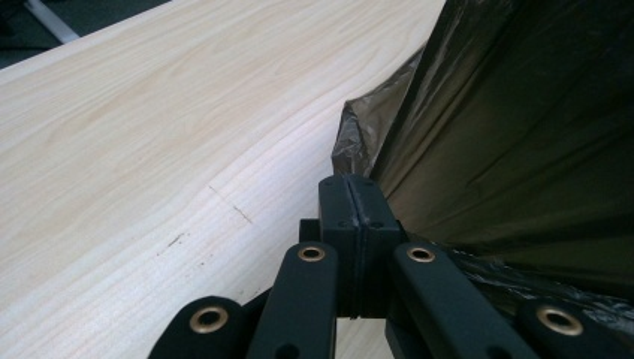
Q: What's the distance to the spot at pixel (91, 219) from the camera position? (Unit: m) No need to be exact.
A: About 0.22 meters
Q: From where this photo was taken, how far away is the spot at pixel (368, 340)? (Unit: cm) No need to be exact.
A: About 19 centimeters
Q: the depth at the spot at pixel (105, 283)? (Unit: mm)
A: About 200 millimeters
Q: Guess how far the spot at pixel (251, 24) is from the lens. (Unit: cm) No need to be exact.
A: About 36 centimeters
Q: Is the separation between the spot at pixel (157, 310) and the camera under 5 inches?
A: Nope
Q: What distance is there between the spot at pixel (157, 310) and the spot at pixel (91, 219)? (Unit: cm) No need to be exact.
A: About 8 centimeters
